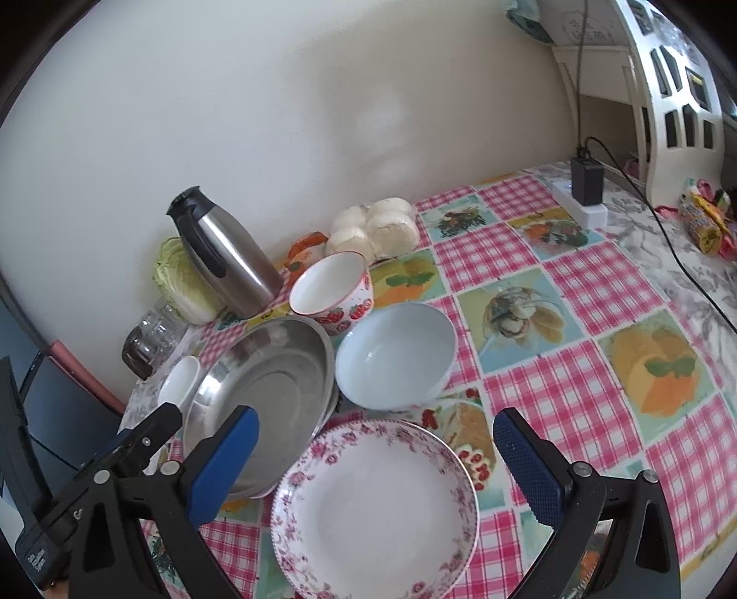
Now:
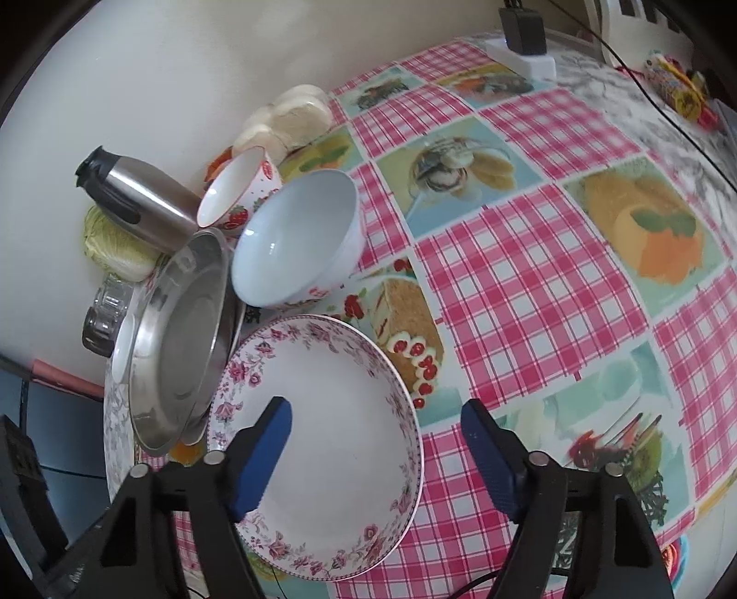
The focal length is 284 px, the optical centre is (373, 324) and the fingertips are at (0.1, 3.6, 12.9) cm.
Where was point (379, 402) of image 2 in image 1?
[444, 493]
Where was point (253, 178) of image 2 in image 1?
[355, 287]
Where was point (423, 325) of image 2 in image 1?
[483, 442]
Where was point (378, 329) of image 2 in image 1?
[448, 439]
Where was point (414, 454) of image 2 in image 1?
[470, 529]
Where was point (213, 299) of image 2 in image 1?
[297, 380]
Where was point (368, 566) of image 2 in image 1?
out of view
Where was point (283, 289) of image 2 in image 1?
[388, 400]
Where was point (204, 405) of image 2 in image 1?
[281, 471]
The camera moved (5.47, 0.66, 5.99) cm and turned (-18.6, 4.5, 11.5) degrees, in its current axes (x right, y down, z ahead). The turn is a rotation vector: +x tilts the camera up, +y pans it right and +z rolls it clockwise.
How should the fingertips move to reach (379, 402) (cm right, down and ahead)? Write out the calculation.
In image 1: (444, 493)
Lens distortion: too large to triangulate
Depth: about 16.4 cm
Right of the camera = (x - centre x) * depth / focal length = (379 - 373) * 16.4 / 284 = 0.3 cm
Down from the camera = (y - centre y) * depth / focal length = (402 - 324) * 16.4 / 284 = 4.5 cm
From the fingertips = (right, down, depth) - fingertips = (0.3, 4.5, 16.4) - (0.1, 3.6, 12.9) = (0.2, 0.9, 3.5) cm
Would the fingertips close on that exact spot? no
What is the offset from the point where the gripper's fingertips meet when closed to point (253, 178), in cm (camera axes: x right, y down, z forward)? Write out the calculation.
In image 1: (355, 287)
Lens distortion: too large to triangulate
Depth: about 23.3 cm
Right of the camera: about -11.8 cm
Down from the camera: about -14.3 cm
From the fingertips = (right, down, depth) - fingertips = (-11.8, -14.3, 23.3) - (0.1, 3.6, 12.9) = (-11.9, -17.9, 10.4) cm
Would the fingertips close on that exact spot? no
